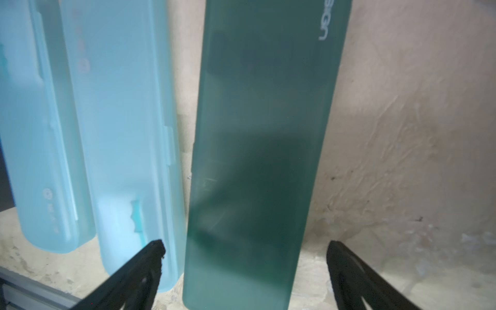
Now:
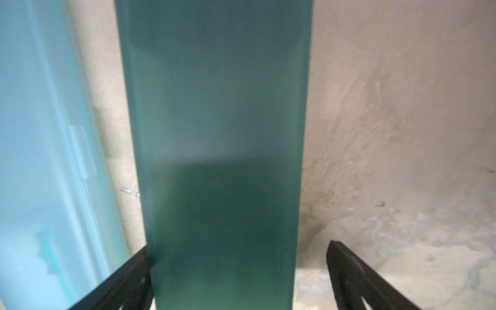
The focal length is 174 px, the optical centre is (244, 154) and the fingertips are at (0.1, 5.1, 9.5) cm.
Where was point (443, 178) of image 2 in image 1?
[490, 200]
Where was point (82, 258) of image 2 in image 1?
[158, 223]
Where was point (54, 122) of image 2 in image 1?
[156, 123]
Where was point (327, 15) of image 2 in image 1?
[369, 48]
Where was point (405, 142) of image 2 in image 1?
[446, 160]
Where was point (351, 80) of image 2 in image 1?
[390, 101]
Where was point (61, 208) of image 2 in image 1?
[150, 184]
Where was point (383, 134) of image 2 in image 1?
[421, 151]
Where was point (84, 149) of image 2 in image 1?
[170, 144]
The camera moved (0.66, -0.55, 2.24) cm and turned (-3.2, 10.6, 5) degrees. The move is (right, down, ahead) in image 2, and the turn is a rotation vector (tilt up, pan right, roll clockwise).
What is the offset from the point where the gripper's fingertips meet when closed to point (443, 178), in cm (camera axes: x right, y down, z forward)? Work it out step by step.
Match in image 1: (490, 200)
Lens distortion: small
With the camera's turn undone = (490, 200) rotated by (3.2, -10.6, -5) degrees = (413, 166)
Disparity in x = 413 - 443 = -30 px
Pixels from centre = 413 - 244 = 169 px
Depth = (focal length * move right - pixels from centre * move ahead) / disparity = (174 * 0.66 - 169 * 2.24) / (-30) = (114.84 - 378.56) / (-30) = -263.72 / (-30) = 8.8 cm
Right of the camera = (x - centre x) * depth / focal length = (443 - 244) * 8.8 / 174 = 10.1 cm
Down from the camera = (y - centre y) * depth / focal length = (178 - 154) * 8.8 / 174 = 1.2 cm
Offset = (right, down, depth) - fingertips = (10.1, 1.2, 8.8) - (0.1, 5.1, 9.5) = (10.0, -3.9, -0.7) cm
Would closing now pinch that exact spot? no
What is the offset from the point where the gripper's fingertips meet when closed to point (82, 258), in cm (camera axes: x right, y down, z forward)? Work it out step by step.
Match in image 1: (158, 223)
Lens distortion: small
With the camera's turn undone = (158, 223) rotated by (3.2, -10.6, -5) degrees = (123, 228)
Disparity in x = 123 - 82 = 41 px
Pixels from centre = 123 - 244 = -121 px
Depth = (focal length * move right - pixels from centre * move ahead) / disparity = (174 * 0.66 - (-121) * 2.24) / 41 = (114.84 - (-271.04)) / 41 = 385.88 / 41 = 9.4 cm
Right of the camera ~ -8.8 cm
Down from the camera ~ 5.3 cm
Offset = (right, down, depth) - fingertips = (-8.8, 5.3, 9.4) - (0.1, 5.1, 9.5) = (-8.9, 0.2, -0.1) cm
Would closing now pinch that exact spot? no
